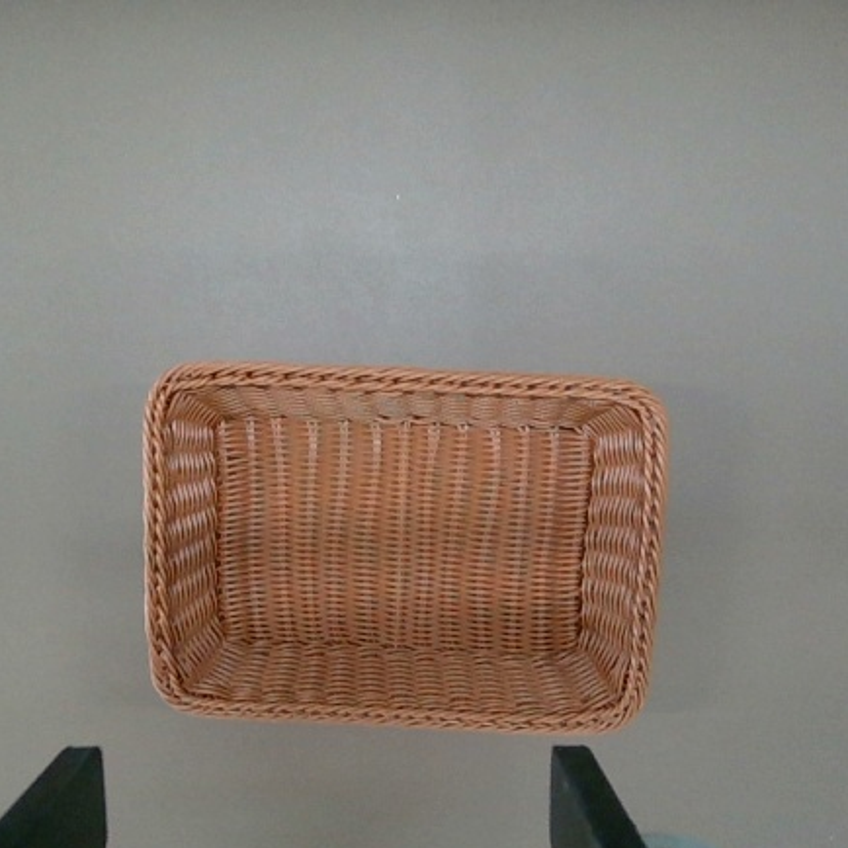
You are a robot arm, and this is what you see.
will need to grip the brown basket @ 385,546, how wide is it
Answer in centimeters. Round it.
About 24 centimeters, judging by the image.

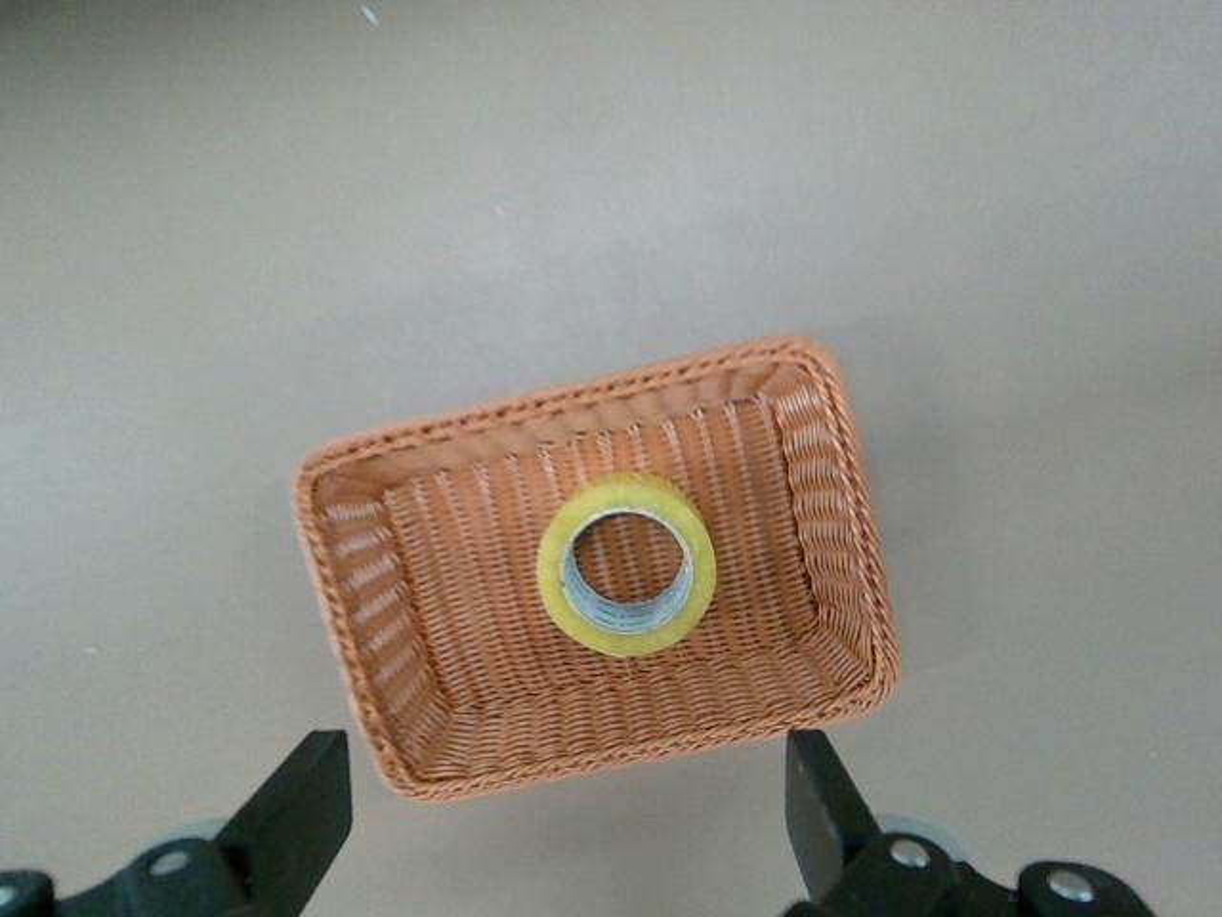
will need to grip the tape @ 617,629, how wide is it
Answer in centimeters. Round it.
About 11 centimeters, judging by the image.

